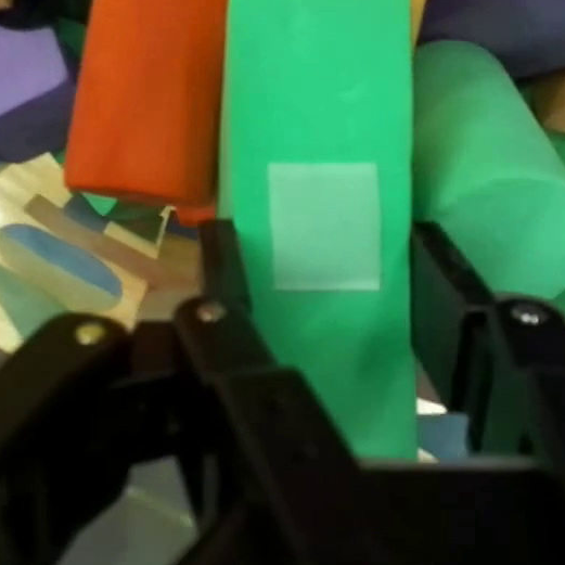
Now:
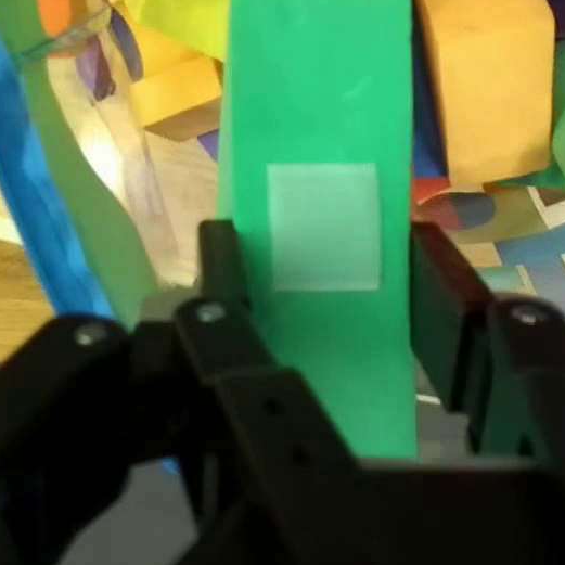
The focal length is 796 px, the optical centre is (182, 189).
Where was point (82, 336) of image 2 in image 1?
on the gripper
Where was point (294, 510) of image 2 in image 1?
on the gripper
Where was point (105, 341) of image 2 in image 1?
on the gripper
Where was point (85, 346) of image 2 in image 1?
on the gripper
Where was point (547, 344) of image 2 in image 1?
on the gripper
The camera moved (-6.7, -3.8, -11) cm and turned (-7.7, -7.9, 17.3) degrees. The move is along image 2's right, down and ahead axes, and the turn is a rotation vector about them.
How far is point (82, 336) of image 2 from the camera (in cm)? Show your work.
Same point in image 1: it moves with the camera, so can't triangulate
Estimated depth ≈ 11.5 cm
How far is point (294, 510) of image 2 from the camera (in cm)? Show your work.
Same point in image 1: it moves with the camera, so can't triangulate
Estimated depth ≈ 7.7 cm
